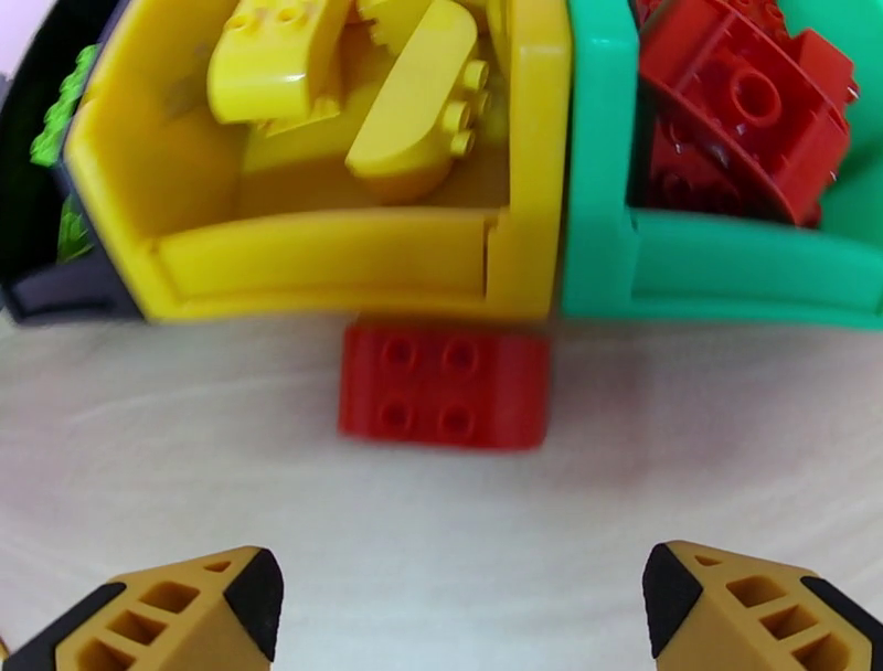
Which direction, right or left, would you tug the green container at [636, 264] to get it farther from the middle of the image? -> right
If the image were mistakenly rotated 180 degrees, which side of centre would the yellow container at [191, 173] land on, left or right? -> right
